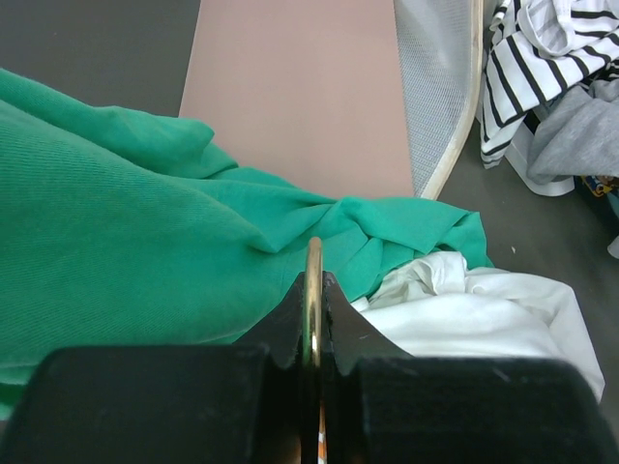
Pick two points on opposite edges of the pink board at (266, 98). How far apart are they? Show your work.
Actual size ~ 23.5 cm
Opposite edges: (183, 98), (401, 98)
Apparent size = 401 - 183 = 218 px
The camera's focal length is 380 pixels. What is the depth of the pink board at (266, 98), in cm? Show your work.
Depth = focal length * actual size / apparent size = 380 * 23.5 / 218 = 41.0 cm
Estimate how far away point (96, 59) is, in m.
0.43
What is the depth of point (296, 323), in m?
0.09
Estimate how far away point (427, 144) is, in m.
0.40
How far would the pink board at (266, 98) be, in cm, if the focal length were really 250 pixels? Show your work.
Depth = focal length * actual size / apparent size = 250 * 23.5 / 218 = 26.9 cm
